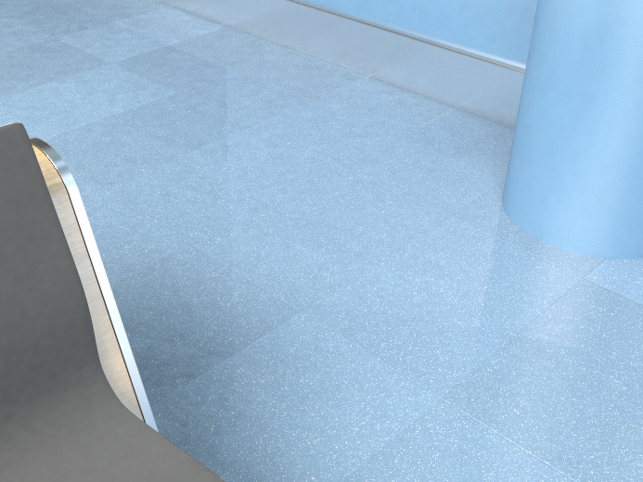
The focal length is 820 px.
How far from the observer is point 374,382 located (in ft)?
7.04

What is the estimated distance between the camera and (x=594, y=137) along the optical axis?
8.08ft

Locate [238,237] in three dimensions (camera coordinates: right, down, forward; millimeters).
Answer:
(-271, -11, 2685)

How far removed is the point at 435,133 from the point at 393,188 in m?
0.51

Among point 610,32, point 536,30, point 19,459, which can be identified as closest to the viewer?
point 19,459

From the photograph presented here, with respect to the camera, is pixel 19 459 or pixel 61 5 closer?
pixel 19 459

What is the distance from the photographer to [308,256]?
2.61 m

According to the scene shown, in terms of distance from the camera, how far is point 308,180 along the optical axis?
3.02m

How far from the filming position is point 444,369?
7.21 ft

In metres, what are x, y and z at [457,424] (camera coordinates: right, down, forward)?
(0.33, 0.45, 2.03)

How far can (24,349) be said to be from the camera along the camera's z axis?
1372 mm

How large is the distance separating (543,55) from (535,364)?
93 centimetres

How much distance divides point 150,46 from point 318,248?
1.98m

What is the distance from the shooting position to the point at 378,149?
3.24m

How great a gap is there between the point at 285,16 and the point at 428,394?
252cm

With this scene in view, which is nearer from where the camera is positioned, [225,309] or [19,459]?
[19,459]

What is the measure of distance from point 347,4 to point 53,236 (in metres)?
2.73

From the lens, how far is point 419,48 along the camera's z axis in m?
3.60

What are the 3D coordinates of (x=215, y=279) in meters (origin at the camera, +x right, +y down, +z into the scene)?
(-0.32, 0.12, 2.49)

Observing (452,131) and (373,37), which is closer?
(452,131)

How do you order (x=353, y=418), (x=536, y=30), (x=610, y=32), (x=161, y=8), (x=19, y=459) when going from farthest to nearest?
(x=161, y=8), (x=536, y=30), (x=610, y=32), (x=353, y=418), (x=19, y=459)

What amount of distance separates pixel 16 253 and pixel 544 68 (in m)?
1.75

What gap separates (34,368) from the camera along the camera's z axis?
1.40 m
